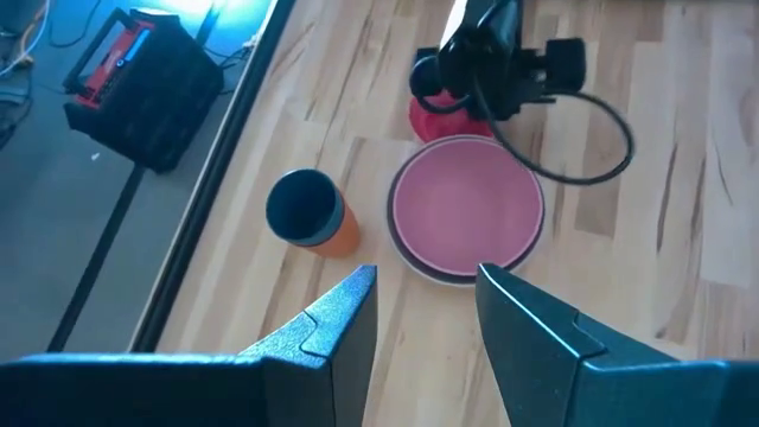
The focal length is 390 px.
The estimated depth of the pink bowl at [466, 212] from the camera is 43.5 cm.
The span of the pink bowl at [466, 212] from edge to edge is 16.1 cm.
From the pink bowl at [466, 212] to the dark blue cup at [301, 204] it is 18.6 cm.
